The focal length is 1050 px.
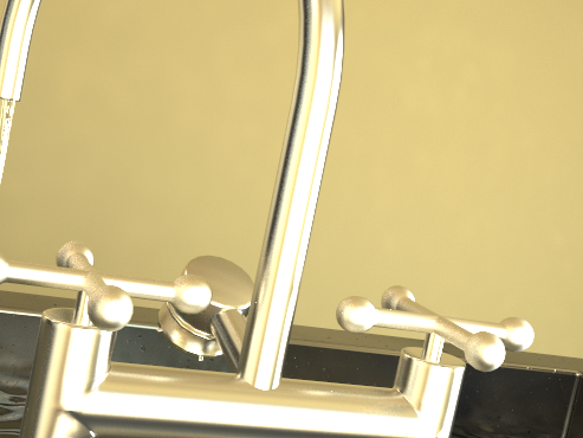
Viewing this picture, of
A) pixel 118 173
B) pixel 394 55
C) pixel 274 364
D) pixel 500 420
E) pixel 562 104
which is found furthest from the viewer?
pixel 562 104

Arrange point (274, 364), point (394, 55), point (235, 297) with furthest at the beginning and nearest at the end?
point (394, 55) > point (235, 297) > point (274, 364)

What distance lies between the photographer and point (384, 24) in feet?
13.3

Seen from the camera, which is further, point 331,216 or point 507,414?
point 331,216

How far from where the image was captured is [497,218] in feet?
14.3

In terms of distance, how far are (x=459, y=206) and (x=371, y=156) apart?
0.45 m

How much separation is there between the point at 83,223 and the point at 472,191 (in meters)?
1.59

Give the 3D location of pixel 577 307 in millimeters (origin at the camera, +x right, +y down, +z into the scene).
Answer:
(1253, 385, 4590)

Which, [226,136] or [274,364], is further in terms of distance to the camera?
[226,136]

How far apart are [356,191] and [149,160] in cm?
84

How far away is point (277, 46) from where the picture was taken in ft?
12.8

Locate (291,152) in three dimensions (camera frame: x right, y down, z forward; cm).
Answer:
(0, -3, 44)

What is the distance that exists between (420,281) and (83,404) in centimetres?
393

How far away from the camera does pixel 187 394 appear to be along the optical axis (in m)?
0.43

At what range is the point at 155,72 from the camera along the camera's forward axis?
3.76 m

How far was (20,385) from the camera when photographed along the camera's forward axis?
1.36 meters

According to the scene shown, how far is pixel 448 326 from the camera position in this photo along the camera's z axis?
0.47m

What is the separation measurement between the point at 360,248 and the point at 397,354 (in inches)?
103

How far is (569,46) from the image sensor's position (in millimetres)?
4349

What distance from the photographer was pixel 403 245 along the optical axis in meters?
4.24

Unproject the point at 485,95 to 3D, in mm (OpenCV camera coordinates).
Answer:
(791, -504, 4250)

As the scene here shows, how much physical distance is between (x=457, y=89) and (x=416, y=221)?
558 mm

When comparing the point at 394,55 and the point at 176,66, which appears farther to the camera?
the point at 394,55
